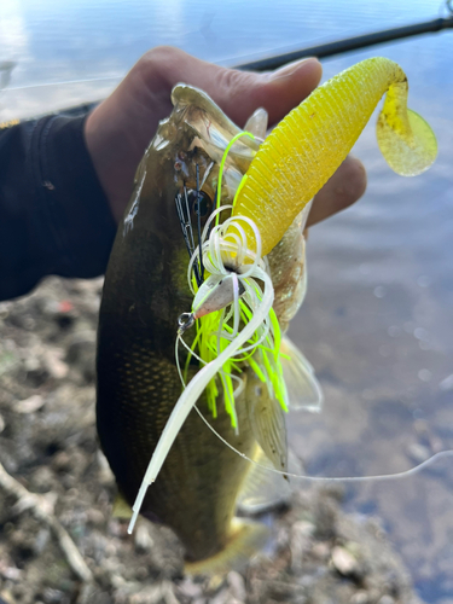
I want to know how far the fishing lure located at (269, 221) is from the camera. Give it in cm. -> 16.1 centimetres from the camera.
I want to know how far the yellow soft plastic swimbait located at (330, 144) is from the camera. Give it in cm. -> 15.8 centimetres from the camera.
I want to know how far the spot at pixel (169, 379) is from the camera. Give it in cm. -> 23.8 centimetres from the camera.
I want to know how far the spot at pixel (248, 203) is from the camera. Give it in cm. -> 16.1 centimetres from the camera.
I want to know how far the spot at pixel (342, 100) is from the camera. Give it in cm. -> 15.8 centimetres from the camera.
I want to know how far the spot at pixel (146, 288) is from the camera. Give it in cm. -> 21.6 centimetres from the camera.
